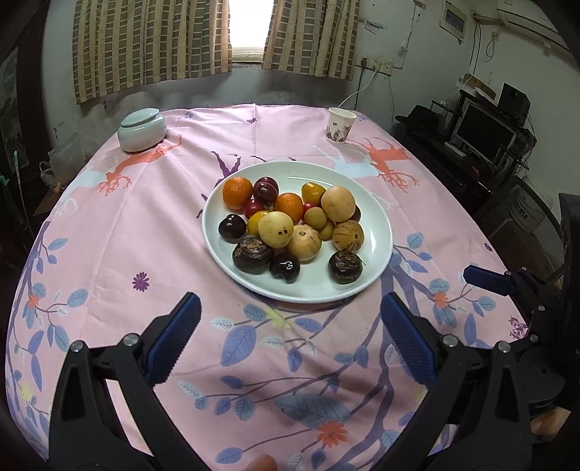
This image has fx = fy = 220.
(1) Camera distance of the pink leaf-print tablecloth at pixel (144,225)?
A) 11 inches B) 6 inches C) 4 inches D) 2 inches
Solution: A) 11 inches
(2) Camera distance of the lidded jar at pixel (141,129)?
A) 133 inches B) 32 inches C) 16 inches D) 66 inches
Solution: C) 16 inches
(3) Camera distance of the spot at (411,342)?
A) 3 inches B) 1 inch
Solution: A) 3 inches
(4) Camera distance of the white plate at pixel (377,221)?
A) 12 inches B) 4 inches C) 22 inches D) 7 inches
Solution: A) 12 inches
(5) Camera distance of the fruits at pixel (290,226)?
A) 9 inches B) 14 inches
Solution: A) 9 inches
